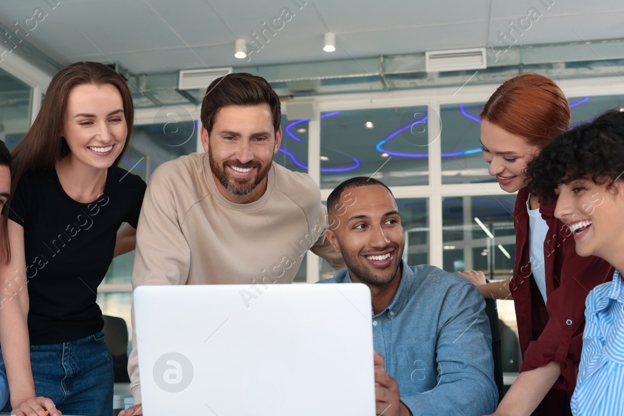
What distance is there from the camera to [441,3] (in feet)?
18.1

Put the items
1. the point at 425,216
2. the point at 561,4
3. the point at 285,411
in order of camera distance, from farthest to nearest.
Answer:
the point at 425,216 > the point at 561,4 > the point at 285,411

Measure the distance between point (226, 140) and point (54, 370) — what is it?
917 millimetres

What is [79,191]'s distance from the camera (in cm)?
226

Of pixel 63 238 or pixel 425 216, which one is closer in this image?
pixel 63 238

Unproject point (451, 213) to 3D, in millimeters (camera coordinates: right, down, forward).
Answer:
(1368, 59, 6805)

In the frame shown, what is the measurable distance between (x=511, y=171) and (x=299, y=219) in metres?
0.71

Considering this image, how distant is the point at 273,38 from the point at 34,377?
14.7 feet

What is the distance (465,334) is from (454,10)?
171 inches

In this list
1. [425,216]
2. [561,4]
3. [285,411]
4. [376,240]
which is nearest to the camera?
[285,411]

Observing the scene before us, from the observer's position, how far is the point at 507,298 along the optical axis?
8.60 feet

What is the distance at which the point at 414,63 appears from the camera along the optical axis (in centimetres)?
647

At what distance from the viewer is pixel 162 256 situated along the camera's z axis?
6.70ft

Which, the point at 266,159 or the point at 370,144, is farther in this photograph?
the point at 370,144

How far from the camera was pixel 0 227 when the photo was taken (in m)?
2.09

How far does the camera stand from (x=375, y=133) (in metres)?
7.12

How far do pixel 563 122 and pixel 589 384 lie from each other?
98 centimetres

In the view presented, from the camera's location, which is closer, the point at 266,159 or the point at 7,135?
the point at 266,159

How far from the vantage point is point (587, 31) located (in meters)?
6.02

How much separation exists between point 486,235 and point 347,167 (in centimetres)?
155

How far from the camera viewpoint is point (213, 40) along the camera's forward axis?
6.18 metres

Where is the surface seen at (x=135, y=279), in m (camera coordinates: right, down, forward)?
(-0.53, 0.22, 2.05)

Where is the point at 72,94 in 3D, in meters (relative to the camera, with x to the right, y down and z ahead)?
(-0.76, -0.36, 2.17)
